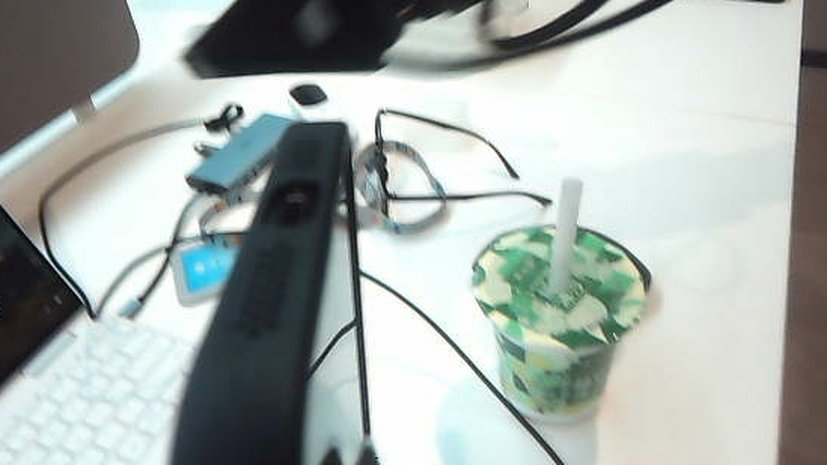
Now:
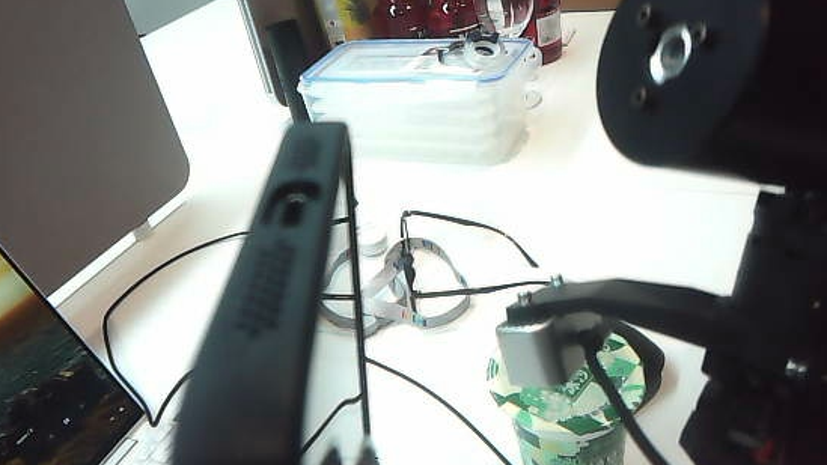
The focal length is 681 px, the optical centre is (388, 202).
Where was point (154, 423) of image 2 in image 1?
[94, 317]
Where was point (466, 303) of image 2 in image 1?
[442, 210]
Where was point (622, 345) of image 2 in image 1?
[621, 258]
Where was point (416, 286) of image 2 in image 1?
[389, 188]
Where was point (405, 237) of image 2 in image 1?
[380, 139]
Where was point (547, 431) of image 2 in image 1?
[537, 344]
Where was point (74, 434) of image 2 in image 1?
[2, 323]
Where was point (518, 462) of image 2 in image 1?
[495, 376]
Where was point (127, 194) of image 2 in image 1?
[68, 68]
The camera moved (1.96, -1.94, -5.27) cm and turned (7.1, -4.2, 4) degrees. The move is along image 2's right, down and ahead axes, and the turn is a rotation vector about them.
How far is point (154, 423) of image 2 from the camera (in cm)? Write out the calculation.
Same point in image 1: (94, 317)
Lens distortion: small
With the camera's turn undone = (94, 317) rotated by (-7.1, 4.2, -4) degrees = (155, 420)
Disparity in y = 420 - 423 = -3 px, too small to triangulate
Depth by eye ~ 56.8 cm
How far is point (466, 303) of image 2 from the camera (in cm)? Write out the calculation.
Same point in image 1: (442, 210)
Lens distortion: small
With the camera's turn undone = (442, 210) rotated by (-7.1, 4.2, -4) degrees = (497, 290)
Disparity in x = 497 - 466 = 31 px
Pixels from centre = 497 - 388 = 109 px
Depth = (focal length * move right - pixels from centre * move ahead) / disparity = (681 * 1.96 - 109 * (-5.27)) / 31 = (1334.76 - (-574.43)) / 31 = 1909.19 / 31 = 61.6 cm
